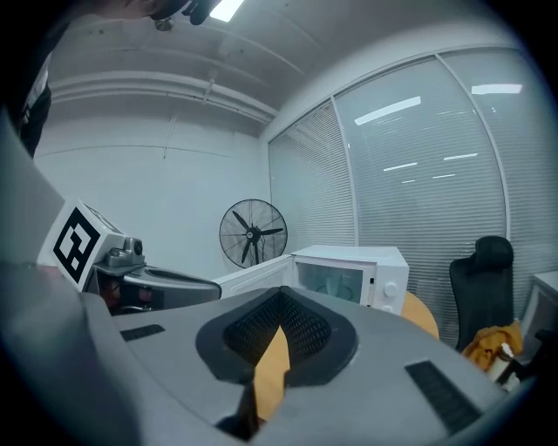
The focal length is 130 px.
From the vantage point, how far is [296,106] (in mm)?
1325

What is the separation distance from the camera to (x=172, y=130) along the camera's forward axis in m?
1.214

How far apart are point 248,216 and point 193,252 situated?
77.0 cm

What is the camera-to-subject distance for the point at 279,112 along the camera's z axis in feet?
5.144

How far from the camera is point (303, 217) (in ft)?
4.438

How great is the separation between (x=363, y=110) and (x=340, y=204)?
0.849m

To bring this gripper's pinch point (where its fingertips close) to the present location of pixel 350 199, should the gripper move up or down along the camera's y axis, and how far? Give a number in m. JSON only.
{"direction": "up", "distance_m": 0.232}

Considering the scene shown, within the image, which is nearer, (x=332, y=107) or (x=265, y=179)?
(x=332, y=107)

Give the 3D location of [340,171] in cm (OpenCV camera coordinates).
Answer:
(51.8, -43.8, 103.0)

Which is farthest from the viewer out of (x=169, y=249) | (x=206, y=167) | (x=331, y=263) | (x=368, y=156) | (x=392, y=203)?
(x=206, y=167)

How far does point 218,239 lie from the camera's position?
1.530 m

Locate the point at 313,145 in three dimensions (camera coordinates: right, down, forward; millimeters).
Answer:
(343, -783, 1220)

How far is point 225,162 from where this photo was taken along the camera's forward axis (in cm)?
165.3

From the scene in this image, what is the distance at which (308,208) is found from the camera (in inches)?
51.55

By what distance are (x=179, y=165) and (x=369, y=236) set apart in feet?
6.858

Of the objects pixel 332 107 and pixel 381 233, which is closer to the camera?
pixel 381 233

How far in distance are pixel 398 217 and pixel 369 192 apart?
26.9 cm

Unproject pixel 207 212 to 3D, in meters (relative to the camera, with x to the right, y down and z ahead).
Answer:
(-0.884, -0.122, 1.480)

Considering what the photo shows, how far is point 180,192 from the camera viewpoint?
1305 millimetres

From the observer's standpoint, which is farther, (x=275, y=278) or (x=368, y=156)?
(x=368, y=156)

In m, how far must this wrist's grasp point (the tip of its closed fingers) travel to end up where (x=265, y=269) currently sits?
0.339

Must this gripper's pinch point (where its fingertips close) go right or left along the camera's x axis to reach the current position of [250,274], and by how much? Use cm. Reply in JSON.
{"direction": "left", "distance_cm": 8.0}

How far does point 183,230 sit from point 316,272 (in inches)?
56.79

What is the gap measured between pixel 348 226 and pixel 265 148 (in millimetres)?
1596

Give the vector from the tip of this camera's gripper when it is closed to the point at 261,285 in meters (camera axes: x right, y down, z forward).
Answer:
(-0.055, 0.157, 0.304)

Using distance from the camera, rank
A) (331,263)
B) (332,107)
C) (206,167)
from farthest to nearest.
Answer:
(206,167) > (332,107) > (331,263)

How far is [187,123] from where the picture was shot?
133.3 cm
